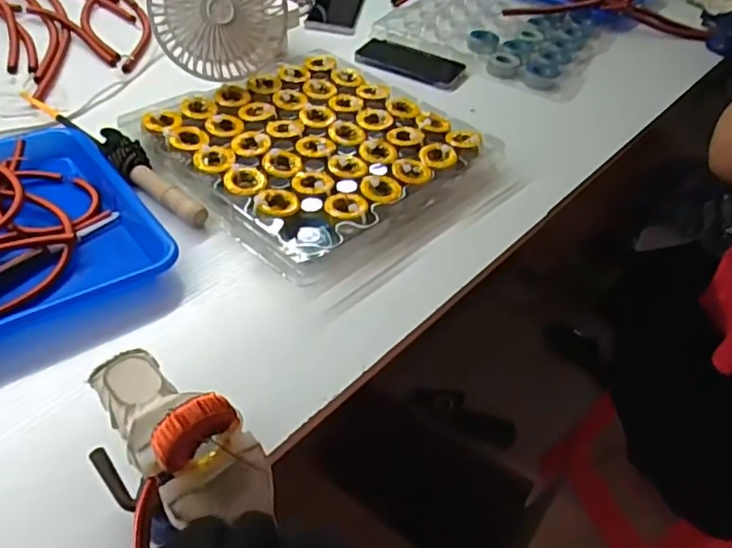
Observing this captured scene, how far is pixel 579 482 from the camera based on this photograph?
1164 mm

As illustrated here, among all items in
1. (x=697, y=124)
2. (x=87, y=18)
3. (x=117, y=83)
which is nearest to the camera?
(x=117, y=83)

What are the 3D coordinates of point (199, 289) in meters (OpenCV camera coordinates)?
(-0.143, 0.013, 0.534)

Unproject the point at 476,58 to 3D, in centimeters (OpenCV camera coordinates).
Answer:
(15.7, -30.5, 88.3)

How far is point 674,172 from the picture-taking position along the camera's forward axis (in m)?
1.084

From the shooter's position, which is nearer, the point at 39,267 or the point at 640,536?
the point at 39,267

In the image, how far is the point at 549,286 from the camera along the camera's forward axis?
55.85 inches

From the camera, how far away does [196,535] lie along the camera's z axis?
0.270 m

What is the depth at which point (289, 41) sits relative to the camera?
86.9 centimetres

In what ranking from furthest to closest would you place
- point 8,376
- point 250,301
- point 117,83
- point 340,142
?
point 117,83 → point 340,142 → point 250,301 → point 8,376

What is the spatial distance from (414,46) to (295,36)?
175mm

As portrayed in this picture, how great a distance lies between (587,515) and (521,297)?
0.546m

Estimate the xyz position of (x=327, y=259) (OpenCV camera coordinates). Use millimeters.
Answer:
(-35, -13, 568)

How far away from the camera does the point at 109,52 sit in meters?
0.814

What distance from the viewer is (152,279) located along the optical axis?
52.8 cm

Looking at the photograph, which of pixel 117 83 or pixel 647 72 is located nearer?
pixel 117 83

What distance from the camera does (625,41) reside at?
3.257 ft

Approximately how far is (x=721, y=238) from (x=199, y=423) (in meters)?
0.791

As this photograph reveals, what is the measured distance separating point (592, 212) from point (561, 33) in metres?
0.423

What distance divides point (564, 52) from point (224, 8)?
495mm

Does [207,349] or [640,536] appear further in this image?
[640,536]

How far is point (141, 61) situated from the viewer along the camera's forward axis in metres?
0.797

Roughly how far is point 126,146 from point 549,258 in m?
1.009
